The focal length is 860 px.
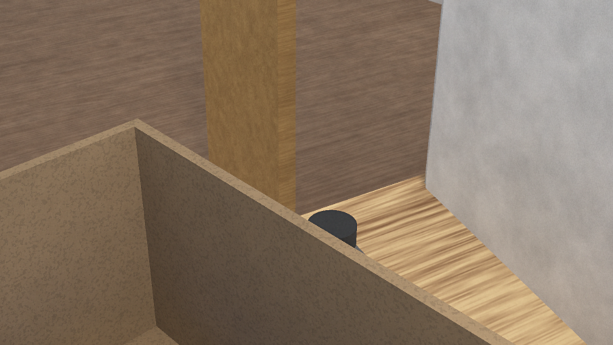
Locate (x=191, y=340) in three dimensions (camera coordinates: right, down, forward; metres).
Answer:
(-0.080, 0.117, 0.597)

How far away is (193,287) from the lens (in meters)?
0.56

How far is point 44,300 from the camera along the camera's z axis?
546 mm

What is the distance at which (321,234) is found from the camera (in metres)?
0.45

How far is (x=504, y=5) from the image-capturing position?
628mm

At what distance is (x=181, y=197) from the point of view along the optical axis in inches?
20.94

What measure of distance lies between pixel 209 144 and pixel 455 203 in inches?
60.95

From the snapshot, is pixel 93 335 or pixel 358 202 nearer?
pixel 93 335

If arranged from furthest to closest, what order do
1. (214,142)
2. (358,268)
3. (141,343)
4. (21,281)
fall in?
(214,142) → (141,343) → (21,281) → (358,268)

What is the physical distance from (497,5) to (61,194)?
340 millimetres

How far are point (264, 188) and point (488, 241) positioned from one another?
1322mm

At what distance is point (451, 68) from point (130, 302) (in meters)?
0.32

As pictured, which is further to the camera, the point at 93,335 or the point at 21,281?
the point at 93,335

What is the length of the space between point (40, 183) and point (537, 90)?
0.34 m

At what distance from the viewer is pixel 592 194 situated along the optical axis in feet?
1.91

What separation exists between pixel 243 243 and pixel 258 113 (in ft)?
4.74

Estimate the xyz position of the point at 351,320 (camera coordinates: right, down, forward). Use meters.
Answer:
(0.024, 0.077, 0.448)

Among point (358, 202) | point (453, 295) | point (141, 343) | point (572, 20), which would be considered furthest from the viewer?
point (358, 202)

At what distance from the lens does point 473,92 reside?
2.266 ft

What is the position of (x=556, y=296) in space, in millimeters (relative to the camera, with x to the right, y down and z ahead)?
(188, 93, 645)

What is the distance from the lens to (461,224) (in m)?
0.75

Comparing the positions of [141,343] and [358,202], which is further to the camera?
[358,202]

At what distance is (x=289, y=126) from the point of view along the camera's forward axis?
1872 millimetres
